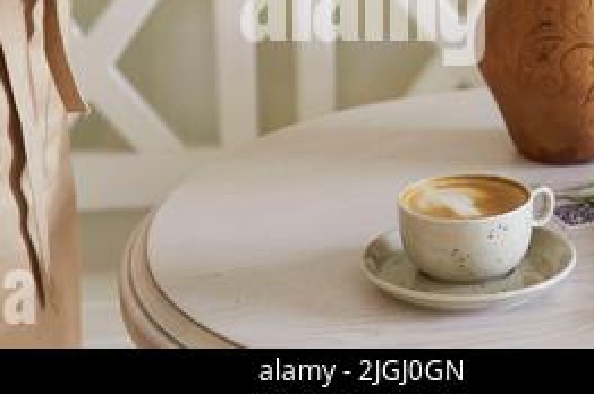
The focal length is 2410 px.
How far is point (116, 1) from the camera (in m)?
2.588
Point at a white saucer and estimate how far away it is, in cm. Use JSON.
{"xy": [470, 295], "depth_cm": 170.7}
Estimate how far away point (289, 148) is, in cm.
207.3
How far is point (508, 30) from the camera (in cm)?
195.2
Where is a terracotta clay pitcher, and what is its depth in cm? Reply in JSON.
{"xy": [576, 14], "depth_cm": 193.0}
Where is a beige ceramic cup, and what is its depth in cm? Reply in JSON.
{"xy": [470, 225], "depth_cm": 171.0}
